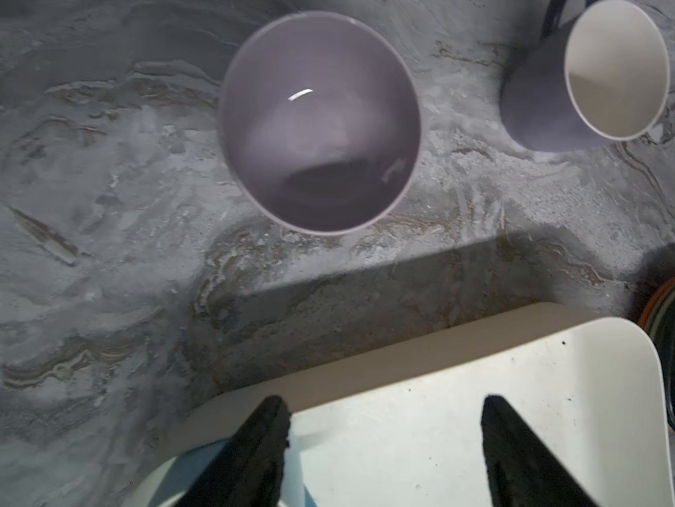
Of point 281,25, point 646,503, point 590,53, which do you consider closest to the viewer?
point 281,25

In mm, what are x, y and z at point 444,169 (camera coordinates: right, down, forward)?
(92, -68, 281)

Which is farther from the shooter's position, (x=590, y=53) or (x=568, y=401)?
(x=568, y=401)

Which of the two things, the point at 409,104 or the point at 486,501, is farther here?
the point at 486,501

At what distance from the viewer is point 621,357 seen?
255 mm

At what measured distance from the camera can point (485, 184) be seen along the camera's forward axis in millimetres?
285

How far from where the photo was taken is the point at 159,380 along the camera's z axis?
0.280m

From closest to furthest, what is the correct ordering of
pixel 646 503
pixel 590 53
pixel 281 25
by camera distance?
pixel 281 25 < pixel 590 53 < pixel 646 503

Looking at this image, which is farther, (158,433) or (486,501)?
(486,501)

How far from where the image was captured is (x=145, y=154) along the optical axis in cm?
26.2

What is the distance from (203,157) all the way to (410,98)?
159 millimetres

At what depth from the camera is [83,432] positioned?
0.916 ft

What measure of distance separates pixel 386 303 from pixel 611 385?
20.5 cm

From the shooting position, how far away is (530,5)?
10.67 inches

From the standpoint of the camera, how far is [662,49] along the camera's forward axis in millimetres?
196

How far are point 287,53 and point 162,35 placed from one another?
0.117 m

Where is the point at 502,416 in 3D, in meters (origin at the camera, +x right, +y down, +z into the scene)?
(0.038, 0.035, 0.078)

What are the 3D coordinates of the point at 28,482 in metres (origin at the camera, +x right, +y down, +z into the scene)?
(-0.204, 0.142, 0.280)

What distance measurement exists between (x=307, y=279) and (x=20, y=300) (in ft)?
0.614

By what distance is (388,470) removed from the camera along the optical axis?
300 millimetres

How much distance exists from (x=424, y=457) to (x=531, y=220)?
8.50 inches

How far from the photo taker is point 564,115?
8.15 inches

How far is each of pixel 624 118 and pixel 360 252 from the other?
8.64 inches
